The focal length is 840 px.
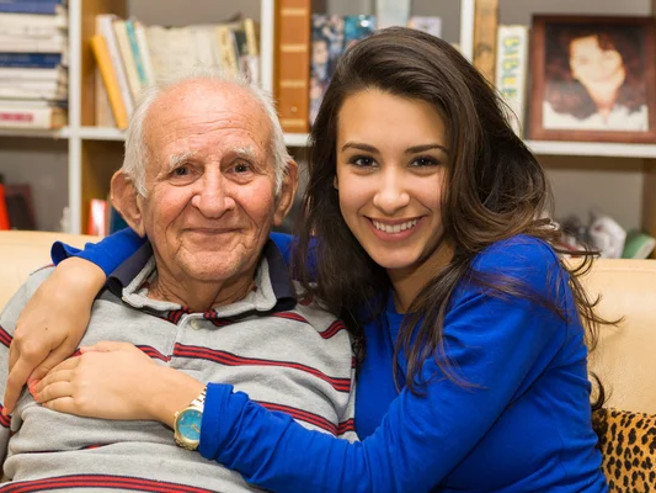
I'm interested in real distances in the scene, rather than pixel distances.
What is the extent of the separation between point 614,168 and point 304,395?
161cm

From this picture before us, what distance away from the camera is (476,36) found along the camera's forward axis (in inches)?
90.0

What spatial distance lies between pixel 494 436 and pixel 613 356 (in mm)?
403

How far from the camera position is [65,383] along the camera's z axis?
1.34m

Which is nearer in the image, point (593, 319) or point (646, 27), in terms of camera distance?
point (593, 319)

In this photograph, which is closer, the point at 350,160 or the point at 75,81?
the point at 350,160

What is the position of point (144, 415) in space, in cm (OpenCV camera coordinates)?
(-28, 26, 130)

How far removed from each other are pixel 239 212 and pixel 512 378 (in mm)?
548

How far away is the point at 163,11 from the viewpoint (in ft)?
9.19

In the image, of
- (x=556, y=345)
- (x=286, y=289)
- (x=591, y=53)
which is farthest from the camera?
(x=591, y=53)

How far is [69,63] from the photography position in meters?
2.47

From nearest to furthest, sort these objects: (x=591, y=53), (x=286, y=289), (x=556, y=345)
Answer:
(x=556, y=345) < (x=286, y=289) < (x=591, y=53)

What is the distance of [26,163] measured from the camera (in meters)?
2.94

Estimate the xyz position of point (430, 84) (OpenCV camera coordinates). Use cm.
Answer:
(16, -25, 128)

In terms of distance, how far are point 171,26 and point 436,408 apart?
1.86 m

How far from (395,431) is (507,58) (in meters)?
1.40

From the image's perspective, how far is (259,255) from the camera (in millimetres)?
1580

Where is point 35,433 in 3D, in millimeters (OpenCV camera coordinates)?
(-472, 301, 1364)

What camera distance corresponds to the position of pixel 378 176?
1.34 metres

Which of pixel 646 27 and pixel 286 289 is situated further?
pixel 646 27

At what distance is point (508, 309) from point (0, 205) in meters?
1.96

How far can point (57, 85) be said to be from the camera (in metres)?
2.45

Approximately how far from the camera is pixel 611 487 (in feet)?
4.57
